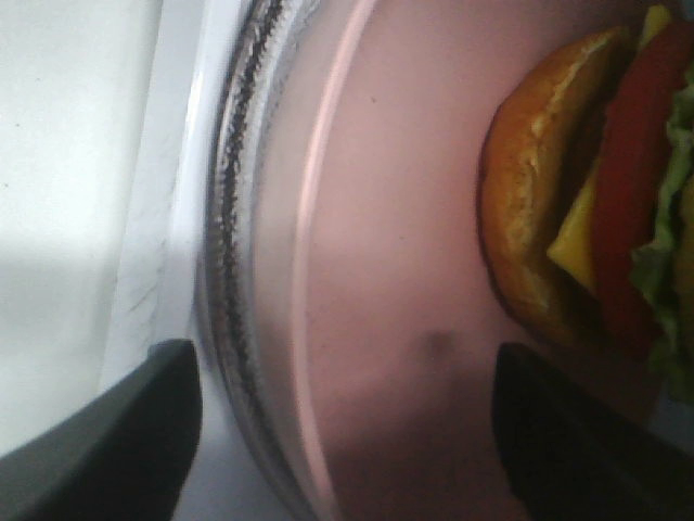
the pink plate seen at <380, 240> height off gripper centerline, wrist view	0.7 in up
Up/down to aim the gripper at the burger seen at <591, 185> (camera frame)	Up
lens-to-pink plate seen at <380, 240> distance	5.9 in
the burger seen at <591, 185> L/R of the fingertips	Right
